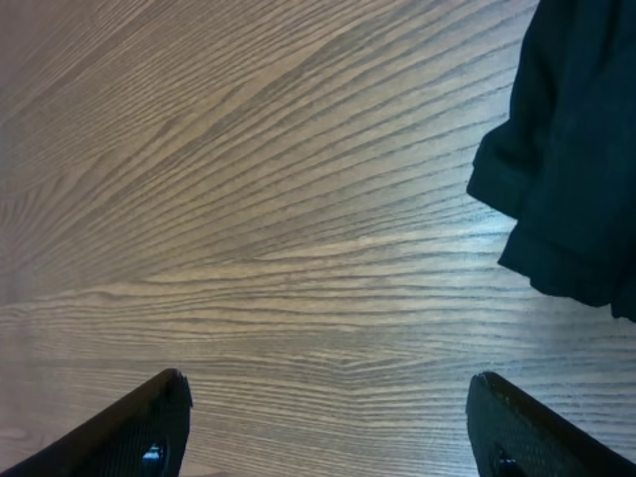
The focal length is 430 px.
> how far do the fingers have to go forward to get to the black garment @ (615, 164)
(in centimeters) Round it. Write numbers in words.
nine centimetres
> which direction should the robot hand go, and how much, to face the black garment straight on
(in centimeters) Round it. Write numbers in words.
right: eleven centimetres, up: three centimetres
